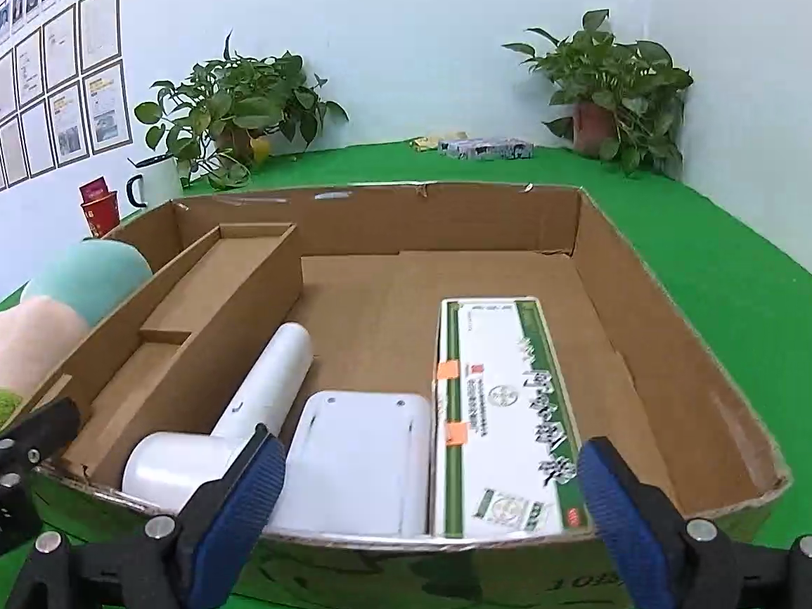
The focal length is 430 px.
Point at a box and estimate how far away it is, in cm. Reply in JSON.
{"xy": [505, 434], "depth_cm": 17.5}
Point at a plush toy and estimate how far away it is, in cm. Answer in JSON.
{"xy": [84, 269], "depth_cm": 21.2}
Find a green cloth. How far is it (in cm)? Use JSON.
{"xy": [763, 317], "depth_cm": 33.1}
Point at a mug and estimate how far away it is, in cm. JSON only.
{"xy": [158, 174], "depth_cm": 62.7}
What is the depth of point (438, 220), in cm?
41.1
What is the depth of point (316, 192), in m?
0.405
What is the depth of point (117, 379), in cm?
21.0
